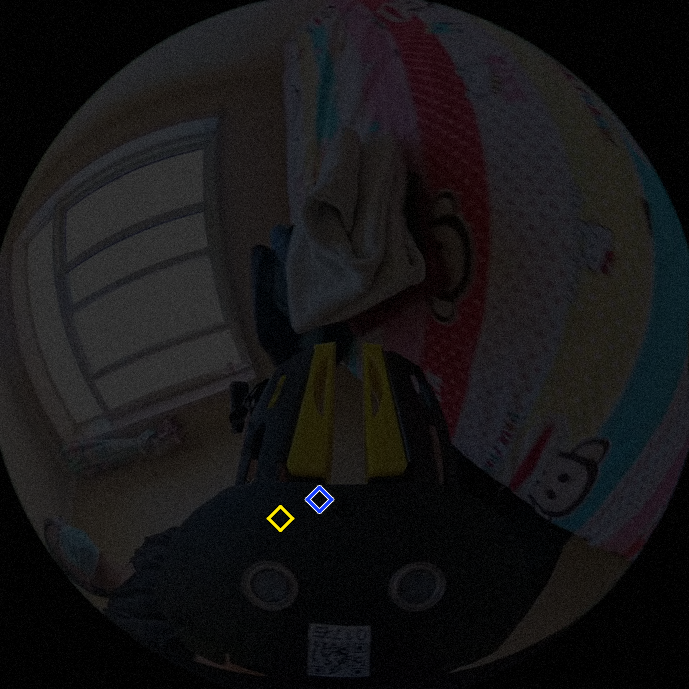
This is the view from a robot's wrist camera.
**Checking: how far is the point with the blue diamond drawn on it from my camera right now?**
1.8 inches or so.

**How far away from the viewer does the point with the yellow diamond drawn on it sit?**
Roughly 1.6 inches.

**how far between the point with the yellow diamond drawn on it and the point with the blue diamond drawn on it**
About 0.5 inches, straight-line.

